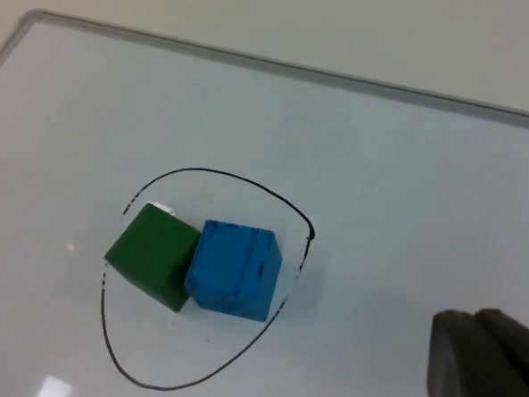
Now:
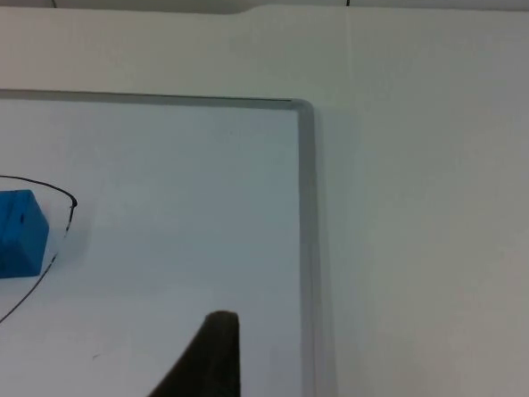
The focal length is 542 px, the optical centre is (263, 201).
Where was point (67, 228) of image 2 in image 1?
[301, 267]
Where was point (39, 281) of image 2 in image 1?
[265, 329]
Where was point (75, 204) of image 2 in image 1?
[312, 236]
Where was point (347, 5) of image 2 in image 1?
out of view
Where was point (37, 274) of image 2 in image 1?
[264, 320]
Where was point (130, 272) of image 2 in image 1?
[366, 346]
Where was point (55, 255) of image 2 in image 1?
[285, 300]
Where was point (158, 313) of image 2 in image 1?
out of view
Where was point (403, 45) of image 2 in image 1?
out of view
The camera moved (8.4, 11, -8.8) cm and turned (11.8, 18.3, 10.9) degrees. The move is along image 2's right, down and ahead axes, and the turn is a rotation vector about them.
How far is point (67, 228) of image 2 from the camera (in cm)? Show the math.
Same point in image 1: (301, 267)
Lens distortion: small
Corrected for the turn = (301, 267) rotated by (-11.8, -18.3, -10.9) degrees = (147, 397)
Parallax in y = 397 - 228 = 169 px
Pixels from centre = 397 - 201 = 196 px
Depth = (focal length * move down - pixels from centre * move ahead) / parallax = (542 * 11 - 196 * (-8.8)) / 169 = (5962 - (-1724.8)) / 169 = 7686.8 / 169 = 45.5 cm
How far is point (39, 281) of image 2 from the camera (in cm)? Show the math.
Same point in image 1: (265, 329)
Lens distortion: small
Corrected for the turn = (265, 329) rotated by (-11.8, -18.3, -10.9) degrees = (119, 479)
Parallax in y = 479 - 281 = 198 px
Pixels from centre = 479 - 201 = 278 px
Depth = (focal length * move down - pixels from centre * move ahead) / parallax = (542 * 11 - 278 * (-8.8)) / 198 = (5962 - (-2446.4)) / 198 = 8408.4 / 198 = 42.5 cm
